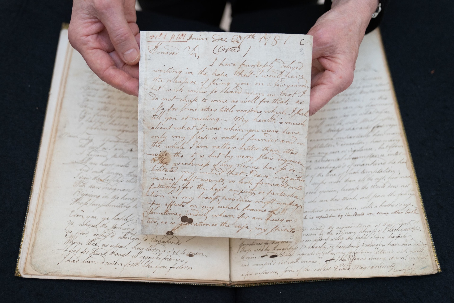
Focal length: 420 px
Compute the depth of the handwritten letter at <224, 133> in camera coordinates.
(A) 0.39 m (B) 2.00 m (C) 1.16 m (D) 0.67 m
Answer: A
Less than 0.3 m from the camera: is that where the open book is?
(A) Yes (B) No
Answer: B
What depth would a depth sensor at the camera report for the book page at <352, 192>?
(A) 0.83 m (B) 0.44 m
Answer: B
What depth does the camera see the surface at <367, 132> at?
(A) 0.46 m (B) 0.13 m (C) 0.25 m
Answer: A
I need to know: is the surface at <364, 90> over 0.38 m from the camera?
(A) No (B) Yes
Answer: B
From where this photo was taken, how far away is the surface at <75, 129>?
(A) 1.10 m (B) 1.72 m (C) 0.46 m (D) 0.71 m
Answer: C
